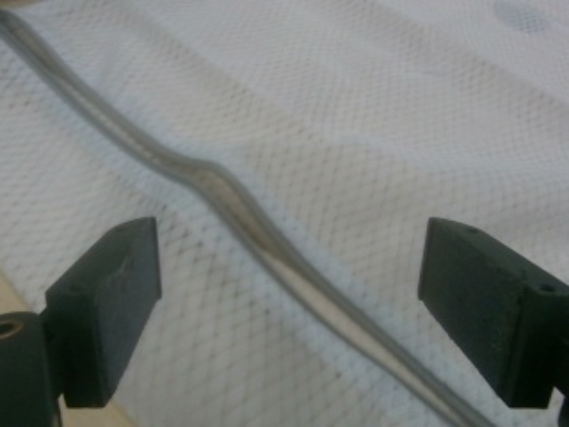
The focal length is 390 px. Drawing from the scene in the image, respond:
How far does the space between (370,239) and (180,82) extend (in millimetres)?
143

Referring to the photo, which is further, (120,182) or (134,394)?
(120,182)

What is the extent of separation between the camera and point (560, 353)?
7.1cm

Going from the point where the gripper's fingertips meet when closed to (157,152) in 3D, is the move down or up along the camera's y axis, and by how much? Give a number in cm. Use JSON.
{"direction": "up", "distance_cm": 3.8}

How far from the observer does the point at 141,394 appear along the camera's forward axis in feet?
0.448

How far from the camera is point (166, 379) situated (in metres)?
0.140

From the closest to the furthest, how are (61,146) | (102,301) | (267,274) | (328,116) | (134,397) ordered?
(102,301) < (134,397) < (267,274) < (61,146) < (328,116)

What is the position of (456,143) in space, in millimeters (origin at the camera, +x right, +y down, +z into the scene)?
(101, -42, 238)

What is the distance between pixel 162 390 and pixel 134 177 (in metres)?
0.098

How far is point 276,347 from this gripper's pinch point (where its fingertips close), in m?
0.058

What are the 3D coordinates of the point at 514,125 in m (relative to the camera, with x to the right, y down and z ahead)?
(0.146, -0.056, 0.257)

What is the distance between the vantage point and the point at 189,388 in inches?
5.51

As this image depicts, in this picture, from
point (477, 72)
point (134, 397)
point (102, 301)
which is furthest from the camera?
point (477, 72)

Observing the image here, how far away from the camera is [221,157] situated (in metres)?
0.188

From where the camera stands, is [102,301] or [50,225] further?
[50,225]

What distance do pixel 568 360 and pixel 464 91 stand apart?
0.779ft

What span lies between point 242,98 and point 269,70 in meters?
0.034

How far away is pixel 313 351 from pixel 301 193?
0.233 feet

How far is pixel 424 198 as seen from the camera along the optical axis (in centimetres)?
19.3

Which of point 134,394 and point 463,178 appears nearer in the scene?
point 134,394

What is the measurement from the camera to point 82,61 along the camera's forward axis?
0.223 m

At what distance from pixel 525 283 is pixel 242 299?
0.106 metres

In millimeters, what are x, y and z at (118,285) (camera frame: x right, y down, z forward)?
(-31, 13, 70)

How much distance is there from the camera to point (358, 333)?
0.522 ft

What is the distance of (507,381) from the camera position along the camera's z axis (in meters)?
0.075

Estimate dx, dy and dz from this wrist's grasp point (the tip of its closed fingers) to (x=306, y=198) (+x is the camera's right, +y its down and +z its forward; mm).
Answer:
(10, -14, 70)

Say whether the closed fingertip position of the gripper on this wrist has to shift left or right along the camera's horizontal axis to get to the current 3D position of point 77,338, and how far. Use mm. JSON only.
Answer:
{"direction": "left", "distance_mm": 35}
